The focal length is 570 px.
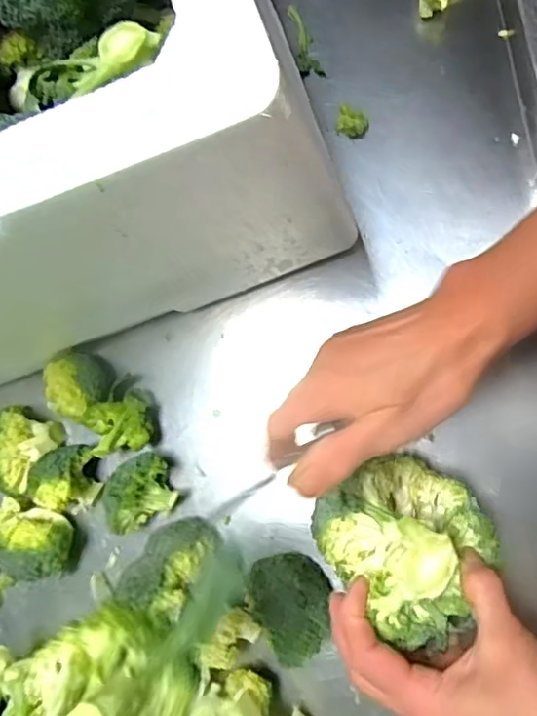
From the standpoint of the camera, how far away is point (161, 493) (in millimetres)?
462

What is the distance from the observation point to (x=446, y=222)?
455 millimetres

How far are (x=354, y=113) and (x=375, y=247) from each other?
0.383ft

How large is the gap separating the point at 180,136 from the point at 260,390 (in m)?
0.290

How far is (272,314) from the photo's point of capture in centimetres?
47.3

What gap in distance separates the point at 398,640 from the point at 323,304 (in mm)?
238

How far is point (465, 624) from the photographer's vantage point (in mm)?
356

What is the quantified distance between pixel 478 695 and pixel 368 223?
0.319 metres

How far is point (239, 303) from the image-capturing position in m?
0.472

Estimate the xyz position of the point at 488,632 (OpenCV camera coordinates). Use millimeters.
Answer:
(118, 143, 316)

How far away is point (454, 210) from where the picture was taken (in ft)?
1.493

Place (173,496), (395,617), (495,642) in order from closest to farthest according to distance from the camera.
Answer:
1. (495,642)
2. (395,617)
3. (173,496)

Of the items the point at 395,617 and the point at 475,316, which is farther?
the point at 395,617

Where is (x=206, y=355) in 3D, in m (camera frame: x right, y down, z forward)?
(-0.049, -0.004, 0.483)

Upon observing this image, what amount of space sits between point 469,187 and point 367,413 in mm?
272

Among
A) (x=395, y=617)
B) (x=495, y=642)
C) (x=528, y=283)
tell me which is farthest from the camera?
(x=395, y=617)

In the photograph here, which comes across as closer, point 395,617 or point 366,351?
point 366,351

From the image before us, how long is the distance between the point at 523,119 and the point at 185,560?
0.439 m

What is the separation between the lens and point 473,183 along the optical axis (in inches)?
17.89

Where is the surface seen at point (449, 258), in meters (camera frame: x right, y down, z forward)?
(0.151, -0.083, 0.455)

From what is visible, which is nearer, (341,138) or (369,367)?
(369,367)

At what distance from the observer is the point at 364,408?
0.282 m

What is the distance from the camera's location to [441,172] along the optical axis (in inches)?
18.15
